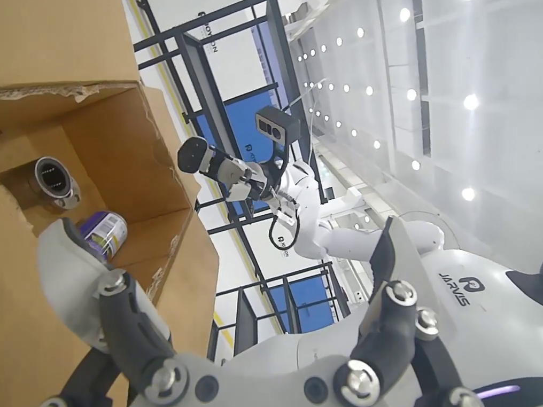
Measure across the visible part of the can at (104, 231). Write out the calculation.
Real size ~ 6.5 cm
Edges: (90, 217), (120, 247)
Size in the image = sqrt((120 - 90)**2 + (247 - 217)**2) = 42 px
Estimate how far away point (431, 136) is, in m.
4.791
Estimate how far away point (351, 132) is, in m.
6.482
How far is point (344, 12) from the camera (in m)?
5.326
